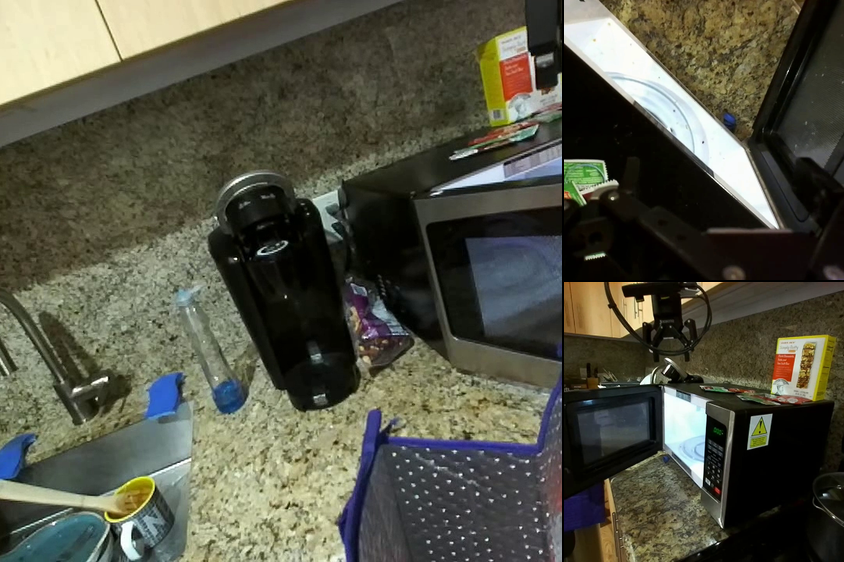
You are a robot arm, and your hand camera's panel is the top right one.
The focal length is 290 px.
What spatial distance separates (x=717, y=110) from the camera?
1.743 feet

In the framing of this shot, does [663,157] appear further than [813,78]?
No

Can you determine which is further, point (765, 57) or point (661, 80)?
point (765, 57)

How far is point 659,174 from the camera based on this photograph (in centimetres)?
24.9

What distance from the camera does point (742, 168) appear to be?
485mm

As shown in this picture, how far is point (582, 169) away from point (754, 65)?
0.362 m

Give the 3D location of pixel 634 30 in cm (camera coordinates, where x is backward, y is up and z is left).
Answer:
(-46.3, 18.3, 11.5)

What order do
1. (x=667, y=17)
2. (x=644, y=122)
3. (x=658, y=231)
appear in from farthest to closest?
(x=667, y=17) > (x=644, y=122) > (x=658, y=231)

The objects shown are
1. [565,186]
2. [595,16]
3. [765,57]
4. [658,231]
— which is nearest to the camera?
[658,231]

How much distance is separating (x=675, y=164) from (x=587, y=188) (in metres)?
0.085

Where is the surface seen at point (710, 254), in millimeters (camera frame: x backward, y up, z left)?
(-76, -30, -2)

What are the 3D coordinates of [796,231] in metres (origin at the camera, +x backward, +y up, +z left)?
(-0.326, -0.099, -0.098)

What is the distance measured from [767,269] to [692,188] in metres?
0.175

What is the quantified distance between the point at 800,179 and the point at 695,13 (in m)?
0.381

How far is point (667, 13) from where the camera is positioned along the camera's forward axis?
458mm

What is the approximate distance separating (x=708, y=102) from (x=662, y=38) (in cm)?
13.7

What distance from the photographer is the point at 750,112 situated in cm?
54.0

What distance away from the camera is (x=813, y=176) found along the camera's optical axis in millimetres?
148

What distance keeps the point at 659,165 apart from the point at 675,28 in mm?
304

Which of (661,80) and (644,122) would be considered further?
(661,80)

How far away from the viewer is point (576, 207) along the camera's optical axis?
0.102 meters

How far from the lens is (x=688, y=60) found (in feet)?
1.607

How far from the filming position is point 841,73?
35.0 cm
